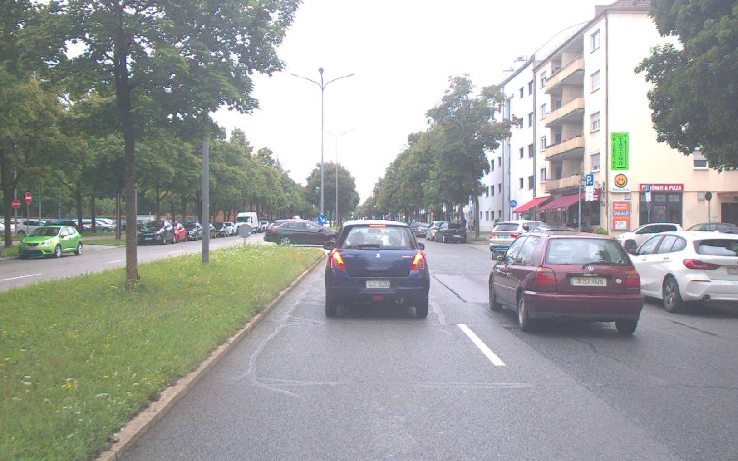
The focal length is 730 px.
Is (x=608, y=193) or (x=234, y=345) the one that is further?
(x=608, y=193)

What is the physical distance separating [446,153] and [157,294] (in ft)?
140

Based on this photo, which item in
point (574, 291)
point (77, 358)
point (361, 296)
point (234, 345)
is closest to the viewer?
point (77, 358)

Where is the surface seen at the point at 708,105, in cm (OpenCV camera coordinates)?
(1022, -360, 2191)

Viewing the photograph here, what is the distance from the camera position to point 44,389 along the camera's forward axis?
18.4ft

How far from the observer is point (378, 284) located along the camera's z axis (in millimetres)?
11190

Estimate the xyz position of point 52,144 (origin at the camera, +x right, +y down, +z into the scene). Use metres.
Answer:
(-15.69, -4.10, 36.54)

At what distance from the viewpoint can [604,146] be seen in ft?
164

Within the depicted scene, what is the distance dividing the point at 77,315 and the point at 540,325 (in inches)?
252

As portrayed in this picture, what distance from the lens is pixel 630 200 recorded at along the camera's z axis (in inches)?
1920

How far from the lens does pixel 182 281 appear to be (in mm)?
14511

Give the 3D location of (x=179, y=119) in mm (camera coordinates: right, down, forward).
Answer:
(-3123, -1743, 12071)

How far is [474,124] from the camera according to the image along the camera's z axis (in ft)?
177

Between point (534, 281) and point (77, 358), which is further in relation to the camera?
point (534, 281)

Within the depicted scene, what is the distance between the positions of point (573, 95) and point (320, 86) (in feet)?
74.4

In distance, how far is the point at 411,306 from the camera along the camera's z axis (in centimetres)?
1176

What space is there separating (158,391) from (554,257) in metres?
5.71

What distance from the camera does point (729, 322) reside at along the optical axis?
1199 cm

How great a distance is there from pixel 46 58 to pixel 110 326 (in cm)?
497

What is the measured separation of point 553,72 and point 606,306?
186ft

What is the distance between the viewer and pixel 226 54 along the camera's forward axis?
1241cm

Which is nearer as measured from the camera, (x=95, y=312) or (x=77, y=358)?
(x=77, y=358)

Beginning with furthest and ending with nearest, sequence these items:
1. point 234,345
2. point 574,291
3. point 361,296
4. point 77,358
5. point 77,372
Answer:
point 361,296 → point 574,291 → point 234,345 → point 77,358 → point 77,372
